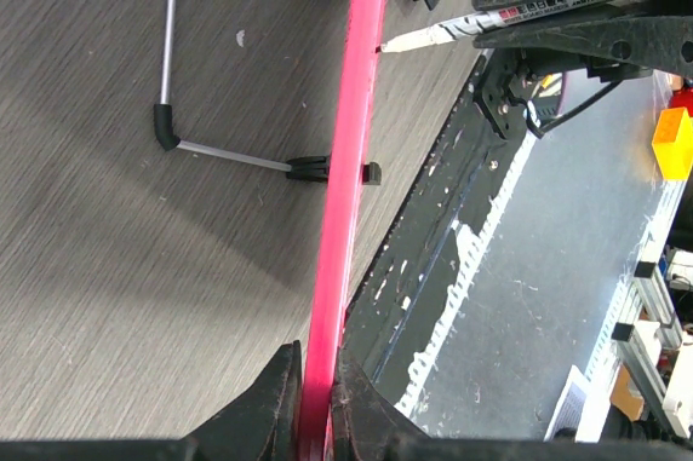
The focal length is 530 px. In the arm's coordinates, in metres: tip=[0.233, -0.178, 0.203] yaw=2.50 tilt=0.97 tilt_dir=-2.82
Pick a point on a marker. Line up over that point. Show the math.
Marker: pixel (468, 24)
Going straight down, the gripper lands at: (101, 292)
Error right in the picture ~ 0.141 m
Error up in the picture ~ 0.137 m
Picture right, in the arm's axes = (cos(yaw), sin(yaw)) = (cos(2.50), sin(2.50)) = (-0.801, 0.598)
Picture up, in the arm's axes = (-sin(yaw), cos(yaw)) = (-0.598, -0.801)
Move = error right * picture right + error up * picture up = 0.141 * (-0.801, 0.598) + 0.137 * (-0.598, -0.801) = (-0.195, -0.025) m
New position = tip + move = (0.233, -0.178) + (-0.195, -0.025) = (0.038, -0.203) m
Length of the move = sqrt((-0.195)**2 + (-0.025)**2) = 0.197 m
Lined up already (within 0.02 m)? 0.197 >= 0.02, so no
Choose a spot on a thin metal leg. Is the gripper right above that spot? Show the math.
Thin metal leg: pixel (185, 145)
Going straight down, the gripper lands at: (101, 292)
Error right in the picture ~ 0.052 m
Error up in the picture ~ 0.085 m
Picture right, in the arm's axes = (cos(yaw), sin(yaw)) = (cos(2.50), sin(2.50)) = (-0.801, 0.598)
Picture up, in the arm's axes = (-sin(yaw), cos(yaw)) = (-0.598, -0.801)
Move = error right * picture right + error up * picture up = 0.052 * (-0.801, 0.598) + 0.085 * (-0.598, -0.801) = (-0.092, -0.037) m
New position = tip + move = (0.233, -0.178) + (-0.092, -0.037) = (0.141, -0.215) m
Length of the move = sqrt((-0.092)**2 + (-0.037)**2) = 0.099 m
Lined up (within 0.02 m)? 0.099 >= 0.02, so no
